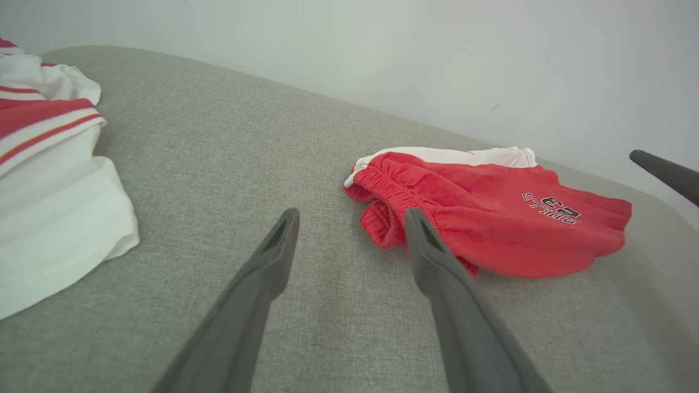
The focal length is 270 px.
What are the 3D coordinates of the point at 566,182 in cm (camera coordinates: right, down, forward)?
(30.0, -0.5, 35.3)

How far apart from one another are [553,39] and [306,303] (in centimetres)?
54.6

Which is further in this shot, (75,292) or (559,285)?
(559,285)

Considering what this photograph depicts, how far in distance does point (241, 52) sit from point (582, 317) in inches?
21.44

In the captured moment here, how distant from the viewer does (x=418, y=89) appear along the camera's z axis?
1.583 feet

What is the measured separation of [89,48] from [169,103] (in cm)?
17.6

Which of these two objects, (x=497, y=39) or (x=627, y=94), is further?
(x=627, y=94)

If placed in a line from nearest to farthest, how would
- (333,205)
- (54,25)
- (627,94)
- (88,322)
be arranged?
(88,322) → (333,205) → (54,25) → (627,94)

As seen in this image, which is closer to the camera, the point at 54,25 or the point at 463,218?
the point at 463,218

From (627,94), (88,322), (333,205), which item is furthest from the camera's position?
(627,94)

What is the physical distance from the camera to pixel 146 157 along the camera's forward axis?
0.613ft

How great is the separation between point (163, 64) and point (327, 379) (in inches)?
13.50

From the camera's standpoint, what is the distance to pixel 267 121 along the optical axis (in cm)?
25.1

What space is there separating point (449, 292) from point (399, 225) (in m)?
0.086

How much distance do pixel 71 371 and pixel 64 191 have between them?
0.097 meters

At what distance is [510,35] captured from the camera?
0.417 m

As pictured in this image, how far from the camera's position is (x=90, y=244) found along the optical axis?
5.25 inches

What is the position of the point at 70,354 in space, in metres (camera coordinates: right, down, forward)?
(-0.122, 0.075, 0.109)

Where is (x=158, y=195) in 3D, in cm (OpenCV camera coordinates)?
(-12.0, 0.6, 16.8)

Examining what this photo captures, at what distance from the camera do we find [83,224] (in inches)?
5.45

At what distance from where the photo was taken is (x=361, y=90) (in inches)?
19.11

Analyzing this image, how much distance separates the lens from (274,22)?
0.413 meters

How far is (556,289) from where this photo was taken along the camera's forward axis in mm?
204
